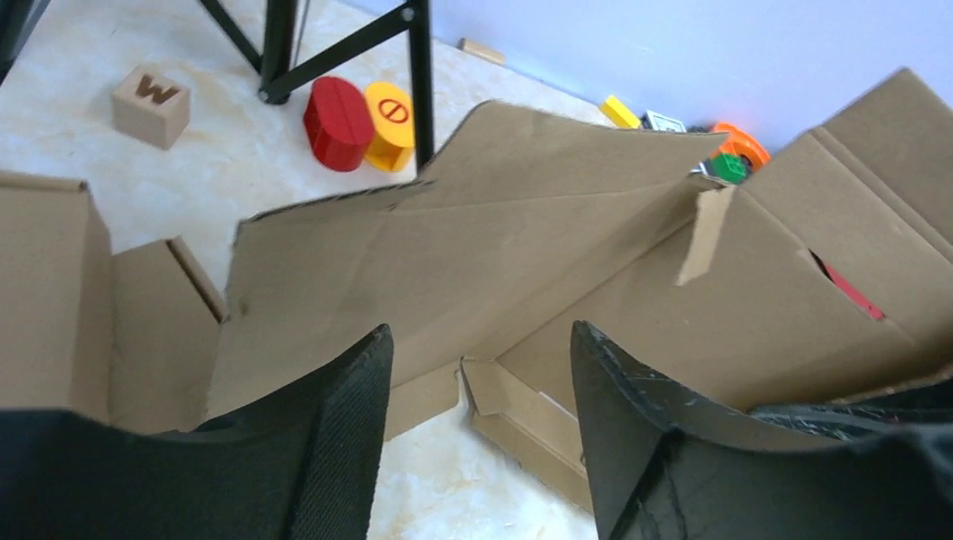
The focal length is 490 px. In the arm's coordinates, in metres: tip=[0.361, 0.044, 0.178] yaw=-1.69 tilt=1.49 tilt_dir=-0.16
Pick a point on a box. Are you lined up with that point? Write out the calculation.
Box: pixel (541, 233)
Spot straight below the gripper: (353, 453)
Offset right in the image ≈ 0.017 m
Offset up in the image ≈ 0.039 m
Image right, in the arm's axes = (cos(yaw), sin(yaw)) = (cos(-1.69), sin(-1.69)) = (-0.119, -0.993)
Image up, in the arm's axes = (-sin(yaw), cos(yaw)) = (0.993, -0.119)
Move = offset right × image right + offset up × image up = 0.017 × (-0.119, -0.993) + 0.039 × (0.993, -0.119) = (0.037, -0.022) m
New position = tip + move = (0.361, 0.044) + (0.037, -0.022) = (0.398, 0.022) m
Length of the move = √(0.037² + (-0.022)²) = 0.043 m
Lined up (within 0.02 m)? 0.043 ≥ 0.02, so no
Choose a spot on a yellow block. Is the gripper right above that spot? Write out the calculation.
Yellow block: pixel (388, 152)
Spot straight below the gripper: (353, 453)
Offset right in the image ≈ -0.013 m (measured parallel to the ground, though from here the point appears right of the landing spot)
Offset up in the image ≈ 0.212 m
Image right, in the arm's axes = (cos(yaw), sin(yaw)) = (cos(-1.69), sin(-1.69)) = (-0.119, -0.993)
Image up, in the arm's axes = (-sin(yaw), cos(yaw)) = (0.993, -0.119)
Move = offset right × image right + offset up × image up = -0.013 × (-0.119, -0.993) + 0.212 × (0.993, -0.119) = (0.212, -0.012) m
New position = tip + move = (0.361, 0.044) + (0.212, -0.012) = (0.573, 0.032) m
Length of the move = √(0.212² + (-0.012)²) = 0.212 m
Lined up (within 0.02 m)? 0.212 ≥ 0.02, so no
